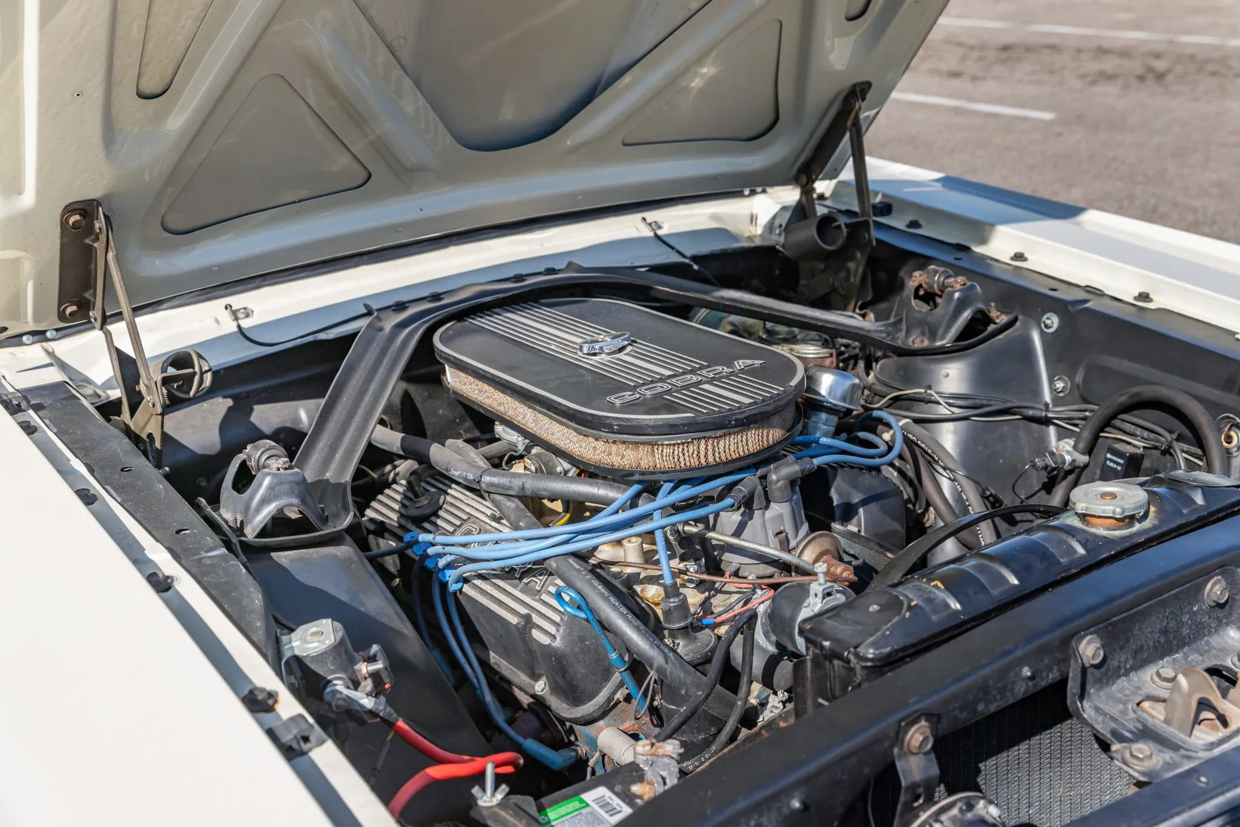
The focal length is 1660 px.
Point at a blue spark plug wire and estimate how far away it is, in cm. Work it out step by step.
Pixel: (485, 689)
Edge pixels: (430, 591), (552, 769)
Size in pixels = sqrt((552 - 430)^2 + (769 - 591)^2) = 216 px
Actual size ≈ 18.7 cm
Depth = focal length * actual size / size in pixels = 1660 * 18.7 / 216 = 143.7 cm
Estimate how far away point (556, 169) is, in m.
1.800
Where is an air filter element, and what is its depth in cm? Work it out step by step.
Pixel: (624, 386)
Edge pixels: (435, 351), (797, 418)
Size in pixels = sqrt((797 - 435)^2 + (418 - 351)^2) = 368 px
Actual size ≈ 32.1 cm
Depth = focal length * actual size / size in pixels = 1660 * 32.1 / 368 = 144.8 cm
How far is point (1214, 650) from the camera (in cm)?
122.7
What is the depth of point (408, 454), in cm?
157.0
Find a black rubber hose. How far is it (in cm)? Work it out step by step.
Pixel: (611, 606)
Edge pixels: (450, 445), (726, 715)
Size in pixels = sqrt((726 - 450)^2 + (715 - 445)^2) = 386 px
Actual size ≈ 31.6 cm
Depth = focal length * actual size / size in pixels = 1660 * 31.6 / 386 = 135.9 cm
